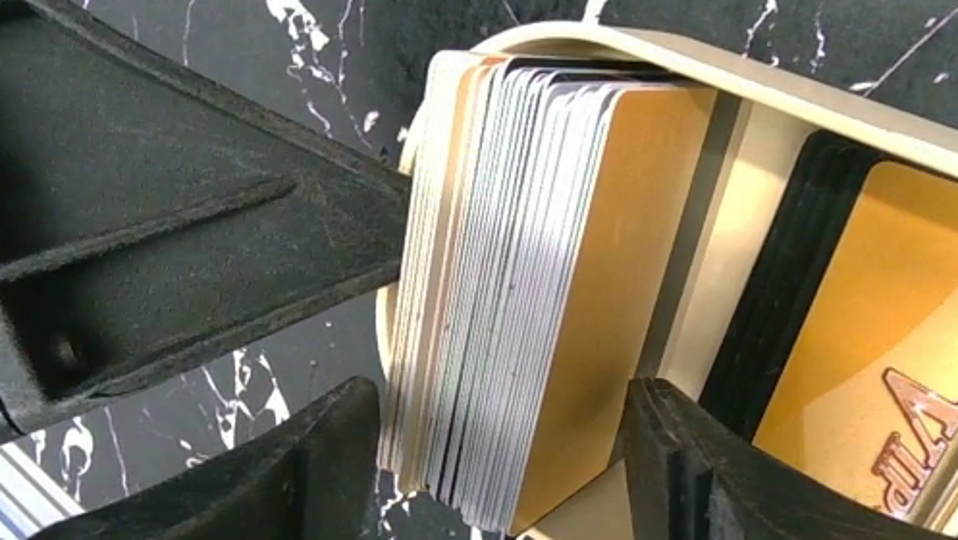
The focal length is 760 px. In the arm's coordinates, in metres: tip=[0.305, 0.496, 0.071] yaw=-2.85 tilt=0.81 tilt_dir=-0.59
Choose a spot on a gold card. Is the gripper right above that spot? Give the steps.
Gold card: pixel (945, 272)
Going straight down, the gripper lands at: (499, 389)
Offset right in the picture: about 0.072 m
Offset up in the picture: about 0.027 m
Picture right, in the arm's axes = (cos(yaw), sin(yaw)) = (cos(-2.85), sin(-2.85)) = (-0.958, -0.287)
Picture up, in the arm's axes = (-sin(yaw), cos(yaw)) = (0.287, -0.958)
Move = offset right * picture right + offset up * picture up = 0.072 * (-0.958, -0.287) + 0.027 * (0.287, -0.958) = (-0.061, -0.047) m
Goal = tip + move = (0.305, 0.496) + (-0.061, -0.047) = (0.244, 0.449) m
Length of the move = sqrt((-0.061)^2 + (-0.047)^2) = 0.077 m
Lined up (within 0.02 m)? 0.077 >= 0.02, so no
